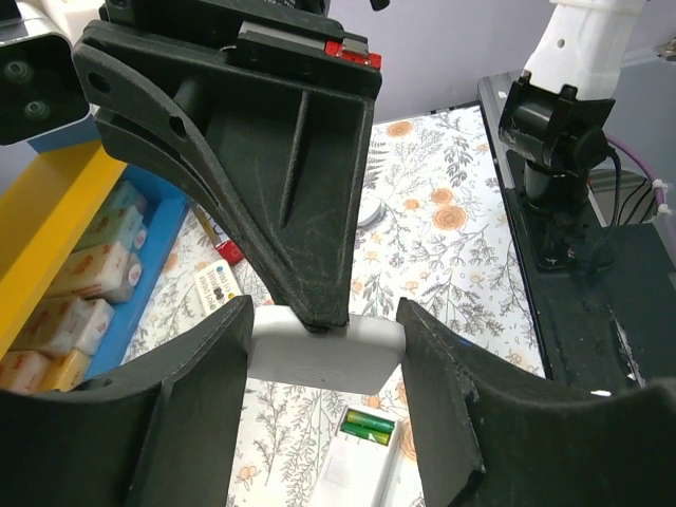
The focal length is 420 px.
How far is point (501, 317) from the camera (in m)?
0.40
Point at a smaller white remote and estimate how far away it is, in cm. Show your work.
Position in the image: (217, 284)
Endpoints: (199, 294), (234, 278)
Apparent size = √((234 − 199)² + (294 − 278)²) = 38 px
Physical size ≈ 4.9 cm
Depth = focal length × physical size / apparent size = 420 × 4.9 / 38 = 54.2 cm
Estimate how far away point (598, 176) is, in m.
0.47
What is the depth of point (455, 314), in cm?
41.8
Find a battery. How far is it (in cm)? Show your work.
Position in the image: (357, 417)
Endpoints: (346, 414), (392, 428)
Apparent size = √((392 − 346)² + (428 − 414)²) = 48 px
Physical size ≈ 4.2 cm
Depth = focal length × physical size / apparent size = 420 × 4.2 / 48 = 36.8 cm
